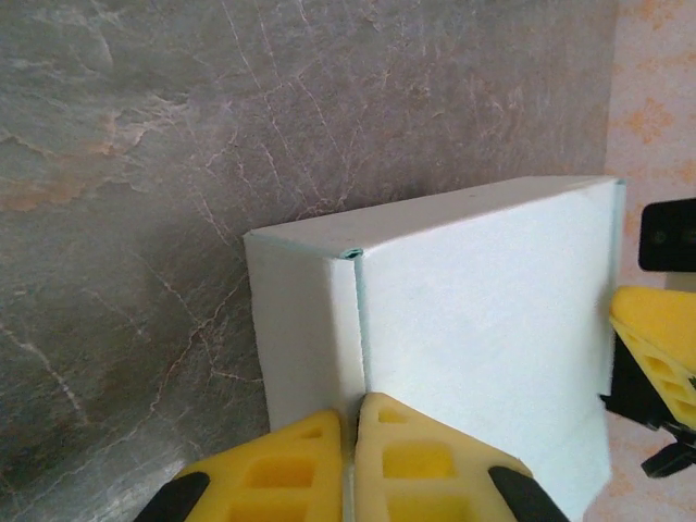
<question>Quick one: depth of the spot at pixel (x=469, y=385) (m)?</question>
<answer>The spot at pixel (x=469, y=385) sits about 0.118 meters away.</answer>
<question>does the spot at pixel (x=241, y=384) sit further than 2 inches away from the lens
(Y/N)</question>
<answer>Y.</answer>
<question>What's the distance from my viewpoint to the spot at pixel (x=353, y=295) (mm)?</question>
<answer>That's 86 millimeters.</answer>
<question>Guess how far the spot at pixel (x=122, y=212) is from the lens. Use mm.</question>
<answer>88 millimeters, roughly.</answer>
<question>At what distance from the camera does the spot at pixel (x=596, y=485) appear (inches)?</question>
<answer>Roughly 7.6 inches from the viewpoint.</answer>
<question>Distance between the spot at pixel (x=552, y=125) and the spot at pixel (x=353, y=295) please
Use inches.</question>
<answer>12.3 inches or so.</answer>
